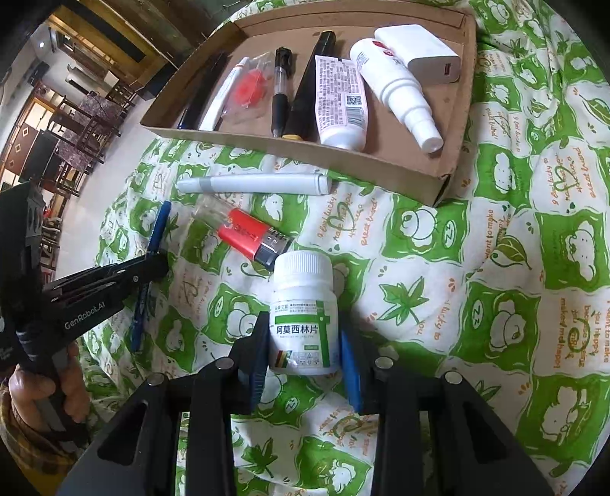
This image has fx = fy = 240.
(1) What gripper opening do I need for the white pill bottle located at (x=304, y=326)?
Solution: 3.0 centimetres
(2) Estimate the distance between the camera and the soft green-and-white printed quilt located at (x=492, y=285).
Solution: 8.5 centimetres
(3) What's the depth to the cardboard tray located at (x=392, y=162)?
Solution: 8.9 centimetres
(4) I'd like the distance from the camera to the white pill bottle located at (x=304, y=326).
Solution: 9.5 centimetres
